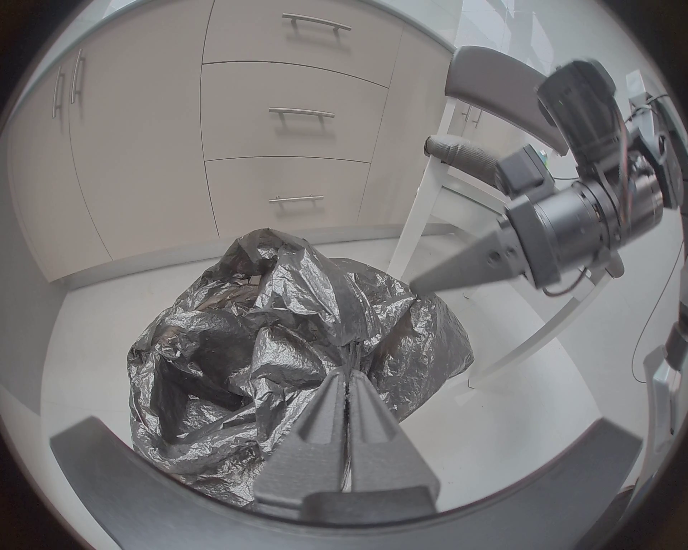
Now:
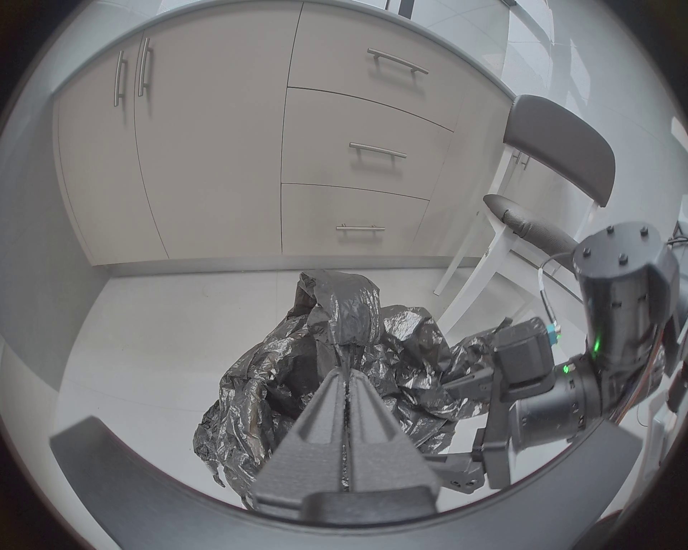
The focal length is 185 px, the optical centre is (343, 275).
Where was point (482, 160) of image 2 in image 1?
[426, 117]
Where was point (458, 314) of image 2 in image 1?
[399, 272]
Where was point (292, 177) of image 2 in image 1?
[215, 153]
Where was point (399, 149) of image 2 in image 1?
[327, 110]
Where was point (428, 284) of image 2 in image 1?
[383, 254]
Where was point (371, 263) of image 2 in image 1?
[320, 238]
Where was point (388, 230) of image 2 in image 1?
[330, 199]
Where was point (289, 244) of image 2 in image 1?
[225, 226]
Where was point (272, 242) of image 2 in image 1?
[206, 226]
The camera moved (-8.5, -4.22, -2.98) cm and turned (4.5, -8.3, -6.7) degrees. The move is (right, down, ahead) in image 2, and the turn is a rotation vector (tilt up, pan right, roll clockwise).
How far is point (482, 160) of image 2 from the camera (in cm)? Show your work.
In image 1: (426, 117)
Lens distortion: too large to triangulate
Estimated depth ≈ 47.1 cm
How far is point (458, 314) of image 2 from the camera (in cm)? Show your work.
In image 1: (399, 272)
Lens distortion: too large to triangulate
Estimated depth ≈ 31.3 cm
